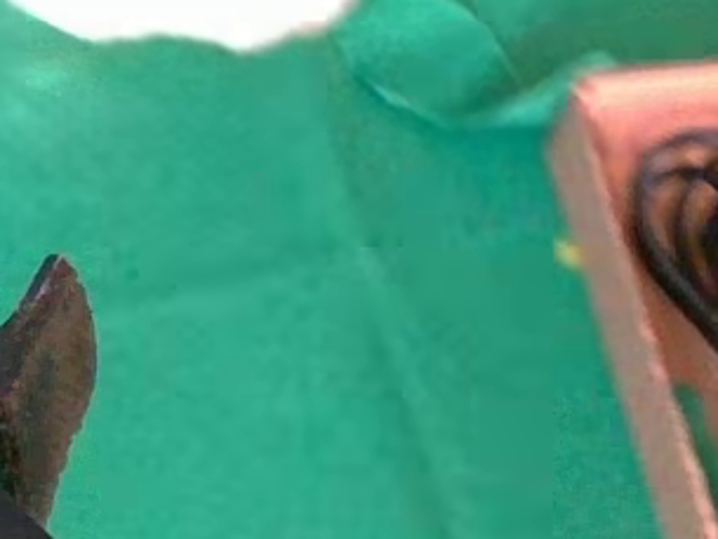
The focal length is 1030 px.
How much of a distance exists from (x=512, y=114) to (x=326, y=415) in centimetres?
14.1

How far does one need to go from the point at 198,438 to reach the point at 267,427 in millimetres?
23

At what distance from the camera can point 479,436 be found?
352mm

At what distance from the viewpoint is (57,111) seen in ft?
1.266

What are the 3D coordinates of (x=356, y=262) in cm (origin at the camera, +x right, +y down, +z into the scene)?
(-0.1, -0.3, 37.5)

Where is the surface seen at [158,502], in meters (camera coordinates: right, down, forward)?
(-0.063, 0.073, 0.325)

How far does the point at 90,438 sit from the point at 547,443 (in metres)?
0.152

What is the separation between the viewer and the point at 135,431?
334mm

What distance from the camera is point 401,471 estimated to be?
1.122 feet

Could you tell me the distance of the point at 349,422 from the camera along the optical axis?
347mm

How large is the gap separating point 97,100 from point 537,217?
0.175 m

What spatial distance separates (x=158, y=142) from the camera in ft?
1.265

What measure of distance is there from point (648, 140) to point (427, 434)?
0.492 ft

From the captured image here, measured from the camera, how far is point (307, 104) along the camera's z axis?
404 millimetres

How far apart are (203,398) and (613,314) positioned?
0.143 m

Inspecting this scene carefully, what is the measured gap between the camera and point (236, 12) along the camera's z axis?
422 mm

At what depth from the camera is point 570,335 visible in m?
0.374

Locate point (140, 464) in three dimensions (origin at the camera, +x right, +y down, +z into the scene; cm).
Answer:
(-7.0, 6.2, 33.0)
